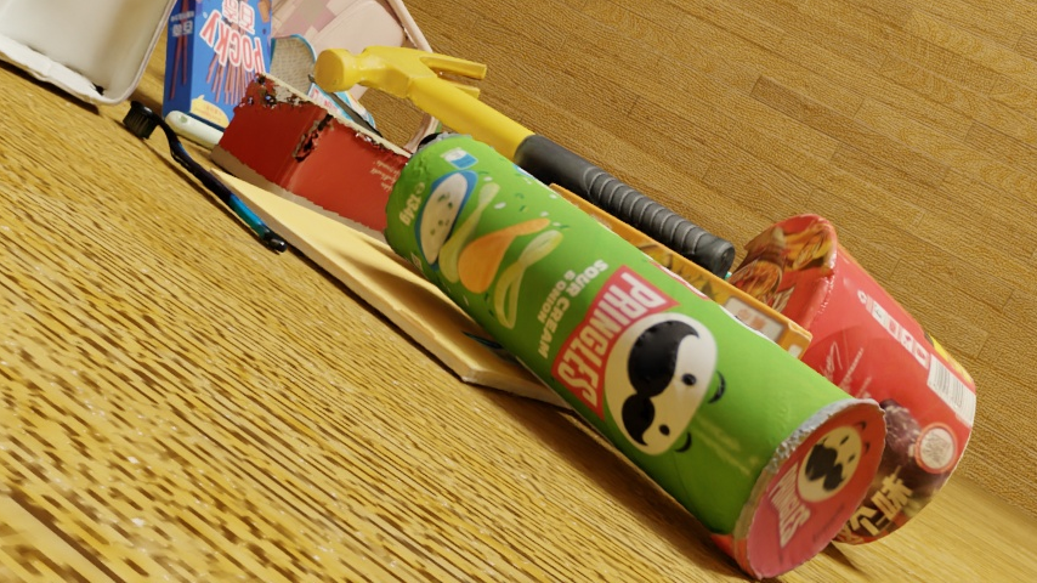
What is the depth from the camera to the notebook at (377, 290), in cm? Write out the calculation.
Edges: (220, 175), (565, 407)
Real span parallel to the image plane ≈ 20.5 cm
Span in pixels = √((565 − 220)² + (407 − 175)²) = 416 px
Focal length ≈ 1110 px
Distance from the camera = focal length × real span ÷ span in pixels = 1110 × 20.5 ÷ 416 = 54.7 cm
